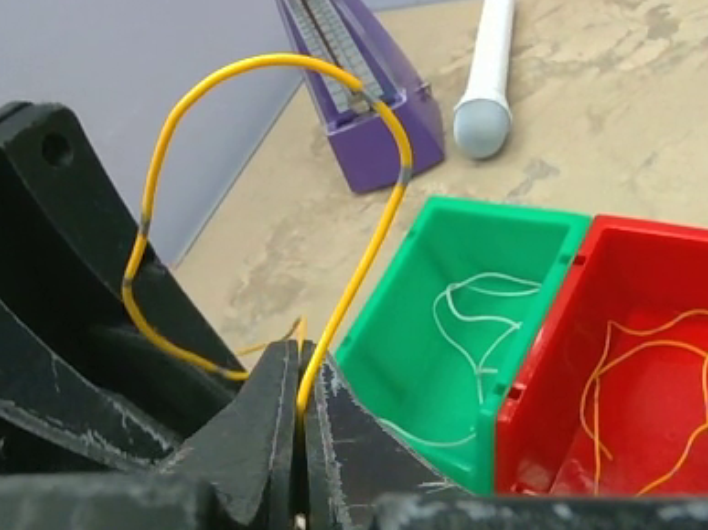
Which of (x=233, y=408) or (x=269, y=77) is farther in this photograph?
(x=269, y=77)

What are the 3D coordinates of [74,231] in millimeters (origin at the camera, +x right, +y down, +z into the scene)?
(-62, -7, 154)

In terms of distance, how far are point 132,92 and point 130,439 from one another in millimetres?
681

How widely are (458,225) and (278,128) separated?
1.266 feet

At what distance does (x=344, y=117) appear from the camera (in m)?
0.631

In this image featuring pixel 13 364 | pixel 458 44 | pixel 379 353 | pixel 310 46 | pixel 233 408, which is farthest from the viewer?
pixel 458 44

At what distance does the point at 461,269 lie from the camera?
52.4 centimetres

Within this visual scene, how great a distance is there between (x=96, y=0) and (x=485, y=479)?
23.76 inches

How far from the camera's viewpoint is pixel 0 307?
0.460ft

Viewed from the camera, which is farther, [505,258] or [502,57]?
[502,57]

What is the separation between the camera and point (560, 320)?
15.70 inches

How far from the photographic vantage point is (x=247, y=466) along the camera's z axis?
3.21 inches

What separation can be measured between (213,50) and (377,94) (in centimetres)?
30.2

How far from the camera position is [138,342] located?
16.0cm

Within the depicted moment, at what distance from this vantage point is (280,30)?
0.914 meters

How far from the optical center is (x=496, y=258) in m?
0.501

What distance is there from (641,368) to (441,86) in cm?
37.8

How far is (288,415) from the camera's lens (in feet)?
0.328

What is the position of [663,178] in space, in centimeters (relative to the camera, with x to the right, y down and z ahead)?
(21.9, -6.2, 52.4)

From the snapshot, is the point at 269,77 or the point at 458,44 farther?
the point at 269,77

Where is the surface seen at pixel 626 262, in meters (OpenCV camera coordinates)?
(0.159, -0.002, 0.431)

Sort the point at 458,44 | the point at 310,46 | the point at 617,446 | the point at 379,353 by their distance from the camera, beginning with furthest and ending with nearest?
the point at 458,44, the point at 310,46, the point at 379,353, the point at 617,446

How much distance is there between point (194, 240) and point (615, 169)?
44.2 cm
